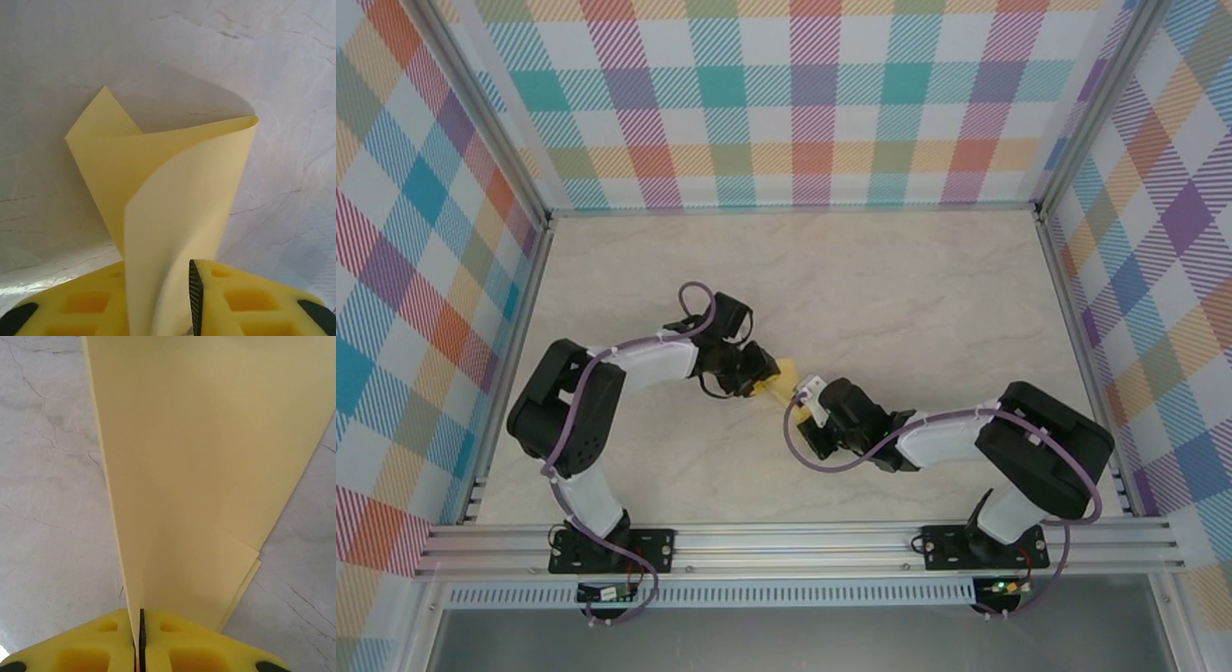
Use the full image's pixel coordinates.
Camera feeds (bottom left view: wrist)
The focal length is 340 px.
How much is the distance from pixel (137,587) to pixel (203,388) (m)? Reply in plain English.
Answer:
Pixel (137,587) and pixel (203,388) sit about 0.074 m from each other.
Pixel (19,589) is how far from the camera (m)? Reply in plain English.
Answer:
Seen from the camera, pixel (19,589) lies at a depth of 0.105 m.
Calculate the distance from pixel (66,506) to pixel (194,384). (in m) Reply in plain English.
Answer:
The actual distance between pixel (66,506) and pixel (194,384) is close to 0.064 m.
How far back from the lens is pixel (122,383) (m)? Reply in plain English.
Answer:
The picture puts pixel (122,383) at a depth of 0.123 m.
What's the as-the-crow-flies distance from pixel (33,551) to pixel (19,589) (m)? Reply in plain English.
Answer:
The segment joining pixel (33,551) and pixel (19,589) has a length of 0.013 m.
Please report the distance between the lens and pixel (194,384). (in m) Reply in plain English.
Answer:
The picture puts pixel (194,384) at a depth of 0.123 m.
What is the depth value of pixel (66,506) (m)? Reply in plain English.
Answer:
Looking through the camera, pixel (66,506) is about 0.113 m away.
